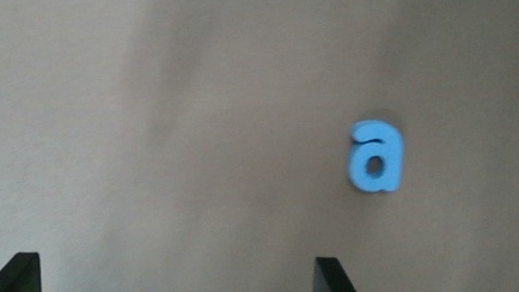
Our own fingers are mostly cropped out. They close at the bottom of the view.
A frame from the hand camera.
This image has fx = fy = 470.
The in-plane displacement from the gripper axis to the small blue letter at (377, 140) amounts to 8.9 cm right and 4.1 cm up.
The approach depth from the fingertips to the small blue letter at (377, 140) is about 5.3 cm.
